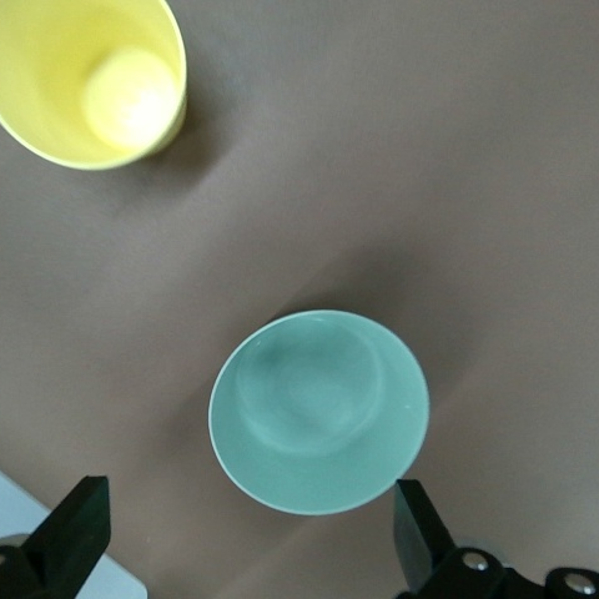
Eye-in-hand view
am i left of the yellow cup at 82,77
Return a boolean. false
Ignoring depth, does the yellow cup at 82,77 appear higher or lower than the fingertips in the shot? higher
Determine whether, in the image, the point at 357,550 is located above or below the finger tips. below
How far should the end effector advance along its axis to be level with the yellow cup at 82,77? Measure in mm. 92
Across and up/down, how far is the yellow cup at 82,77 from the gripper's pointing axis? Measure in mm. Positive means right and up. (-91, 169)
